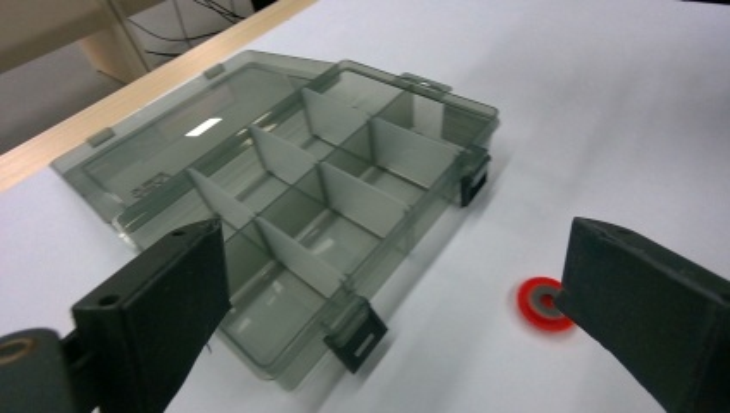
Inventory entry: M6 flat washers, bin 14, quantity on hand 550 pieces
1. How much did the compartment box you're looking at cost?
I can't tell what it cost, as no price can be seen in the photo.
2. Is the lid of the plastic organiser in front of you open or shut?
Open
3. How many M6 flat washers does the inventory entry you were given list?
The entry lists 550 pieces.
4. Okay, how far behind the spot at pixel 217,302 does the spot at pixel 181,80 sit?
approximately 0.332m
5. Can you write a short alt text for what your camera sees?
A clear grey plastic box with dividers and a small red and grey ring lie on a white surface, seen between two dark gripper fingers.
